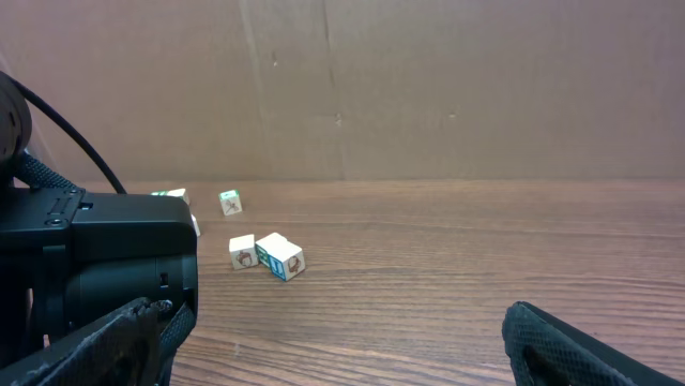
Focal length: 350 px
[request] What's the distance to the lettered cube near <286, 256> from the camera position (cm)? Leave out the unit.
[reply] 39.8
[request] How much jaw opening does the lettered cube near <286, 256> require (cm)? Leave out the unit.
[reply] 4.3
